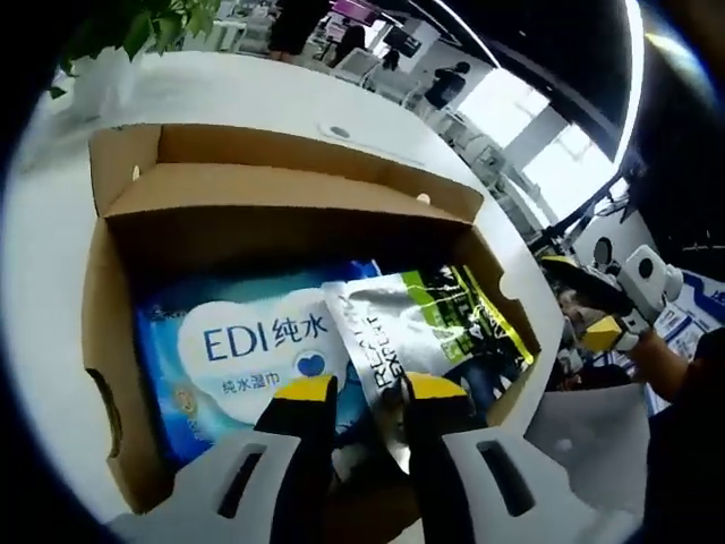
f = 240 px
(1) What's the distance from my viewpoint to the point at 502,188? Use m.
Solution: roughly 2.065 m
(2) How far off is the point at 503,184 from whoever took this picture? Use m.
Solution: roughly 2.015 m
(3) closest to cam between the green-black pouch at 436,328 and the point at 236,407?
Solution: the point at 236,407
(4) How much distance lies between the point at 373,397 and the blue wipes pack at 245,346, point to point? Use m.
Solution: roughly 0.074 m
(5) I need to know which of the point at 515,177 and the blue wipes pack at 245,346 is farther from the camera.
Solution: the point at 515,177
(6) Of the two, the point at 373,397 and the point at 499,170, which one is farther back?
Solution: the point at 499,170
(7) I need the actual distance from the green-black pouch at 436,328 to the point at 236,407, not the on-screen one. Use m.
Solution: roughly 0.134 m
